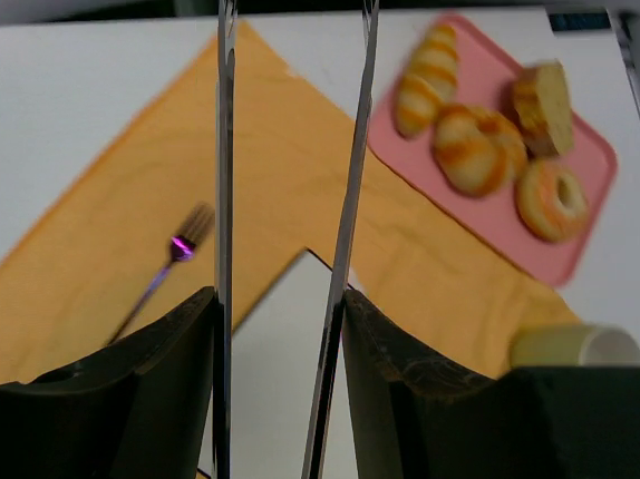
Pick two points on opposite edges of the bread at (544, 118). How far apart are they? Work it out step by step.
Physical span ≈ 10.0 cm
Opposite edges: (534, 67), (552, 155)
Span in pixels = √((552 − 534)² + (155 − 67)²) = 90 px
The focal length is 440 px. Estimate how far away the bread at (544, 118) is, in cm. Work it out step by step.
Distance = focal length × physical span / span in pixels = 440 × 10.0 / 90 = 48.9 cm
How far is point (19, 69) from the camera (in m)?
0.391
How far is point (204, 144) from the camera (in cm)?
42.5
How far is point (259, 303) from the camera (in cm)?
40.9
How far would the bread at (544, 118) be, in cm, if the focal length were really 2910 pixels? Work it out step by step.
Distance = focal length × physical span / span in pixels = 2910 × 10.0 / 90 = 323.3 cm
